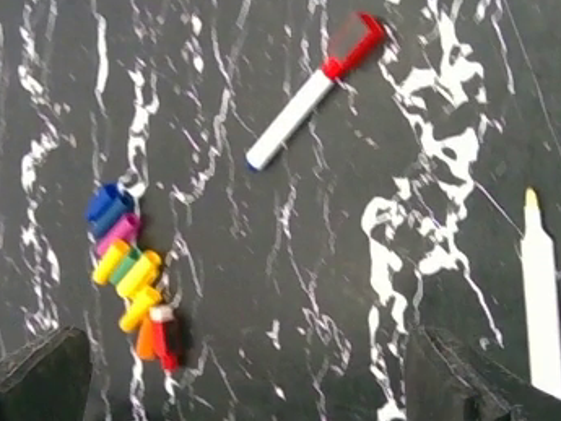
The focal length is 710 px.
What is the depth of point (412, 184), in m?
0.33
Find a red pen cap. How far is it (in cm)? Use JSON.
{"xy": [356, 36], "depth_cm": 33.0}
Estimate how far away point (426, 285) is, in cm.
33.5
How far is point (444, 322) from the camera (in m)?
0.33
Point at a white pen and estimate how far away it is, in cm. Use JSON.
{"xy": [539, 247], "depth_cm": 29.3}
